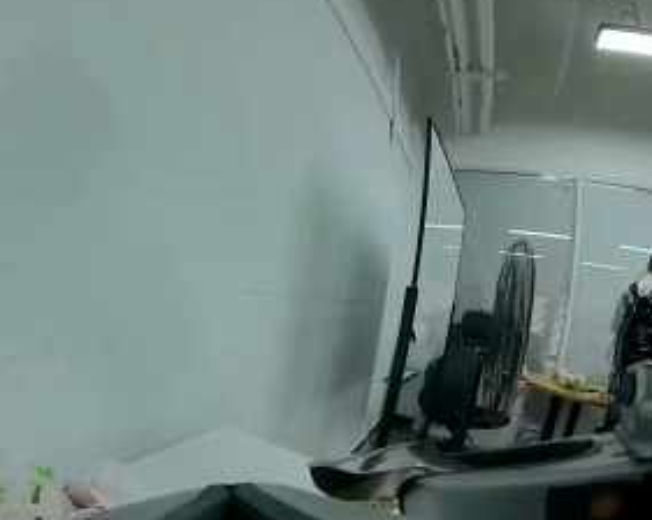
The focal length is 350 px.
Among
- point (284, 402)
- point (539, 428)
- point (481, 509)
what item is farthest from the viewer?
point (539, 428)

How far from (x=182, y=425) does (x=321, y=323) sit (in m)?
0.770

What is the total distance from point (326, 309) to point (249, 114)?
799 millimetres

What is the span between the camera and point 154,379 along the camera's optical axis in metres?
0.566

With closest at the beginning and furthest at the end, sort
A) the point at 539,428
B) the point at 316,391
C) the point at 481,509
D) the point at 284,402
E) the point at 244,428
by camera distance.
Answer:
the point at 481,509 → the point at 244,428 → the point at 284,402 → the point at 316,391 → the point at 539,428

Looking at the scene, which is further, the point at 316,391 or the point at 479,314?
the point at 479,314

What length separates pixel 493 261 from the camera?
3.260 m

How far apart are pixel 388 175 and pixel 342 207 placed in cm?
85.5

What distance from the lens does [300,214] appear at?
1104 mm

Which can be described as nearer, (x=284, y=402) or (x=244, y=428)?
(x=244, y=428)

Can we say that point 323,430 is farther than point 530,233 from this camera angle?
No

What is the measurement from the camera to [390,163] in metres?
2.236

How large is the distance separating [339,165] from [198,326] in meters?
0.944

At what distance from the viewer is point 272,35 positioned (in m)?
0.909

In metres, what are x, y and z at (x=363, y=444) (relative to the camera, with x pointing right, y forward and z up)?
(0.324, 2.398, -1.325)

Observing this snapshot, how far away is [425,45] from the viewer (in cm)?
320.1

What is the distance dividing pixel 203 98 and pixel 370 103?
1301mm

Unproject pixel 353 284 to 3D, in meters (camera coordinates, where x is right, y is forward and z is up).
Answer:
(0.132, 1.690, -0.113)

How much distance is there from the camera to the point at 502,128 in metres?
3.377

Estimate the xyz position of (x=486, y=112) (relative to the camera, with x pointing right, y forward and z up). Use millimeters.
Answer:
(1439, 3098, 1299)

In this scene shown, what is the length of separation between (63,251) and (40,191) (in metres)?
0.091

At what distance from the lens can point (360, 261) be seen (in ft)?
5.802

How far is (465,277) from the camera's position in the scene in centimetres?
333.5
